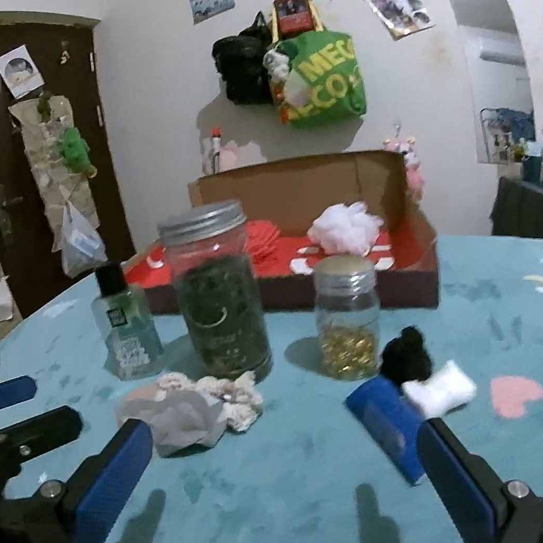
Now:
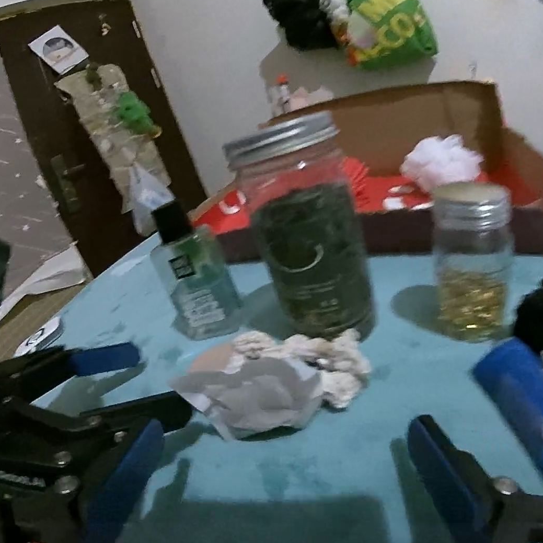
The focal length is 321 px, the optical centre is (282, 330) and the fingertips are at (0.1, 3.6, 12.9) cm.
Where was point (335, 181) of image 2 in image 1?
[240, 258]
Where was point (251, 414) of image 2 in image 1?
[173, 433]
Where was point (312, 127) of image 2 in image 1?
[225, 218]
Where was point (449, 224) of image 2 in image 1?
[326, 291]
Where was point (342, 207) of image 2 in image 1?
[243, 278]
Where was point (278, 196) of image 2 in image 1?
[195, 267]
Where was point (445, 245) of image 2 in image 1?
[324, 307]
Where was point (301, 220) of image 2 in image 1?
[211, 288]
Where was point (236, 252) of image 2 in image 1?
[159, 305]
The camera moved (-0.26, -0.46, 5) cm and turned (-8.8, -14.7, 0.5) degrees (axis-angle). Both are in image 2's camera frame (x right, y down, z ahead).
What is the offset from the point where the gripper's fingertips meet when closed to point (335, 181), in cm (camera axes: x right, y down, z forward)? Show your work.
Same point in image 1: (240, 258)
Lens distortion: too large to triangulate
Depth by eye ≈ 13.6 cm
Right of the camera ≈ 2.4 cm
Down from the camera ≈ -6.9 cm
Offset = (right, down, depth) − fingertips = (2.4, -6.9, 13.6) − (0.1, 3.6, 12.9) = (2.3, -10.5, 0.7) cm
Between the fingers? no
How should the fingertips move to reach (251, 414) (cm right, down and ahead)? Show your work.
Same point in image 1: (173, 433)
Lens distortion: too large to triangulate
Depth by eye ≈ 13.7 cm
Right of the camera = (x − centre x) × depth / focal length = (251 − 282) × 13.7 / 321 = -1.3 cm
Down from the camera = (y − centre y) × depth / focal length = (414 − 330) × 13.7 / 321 = 3.6 cm
Offset = (right, down, depth) − fingertips = (-1.3, 3.6, 13.7) − (0.1, 3.6, 12.9) = (-1.4, 0.0, 0.8) cm
Between the fingers? maybe
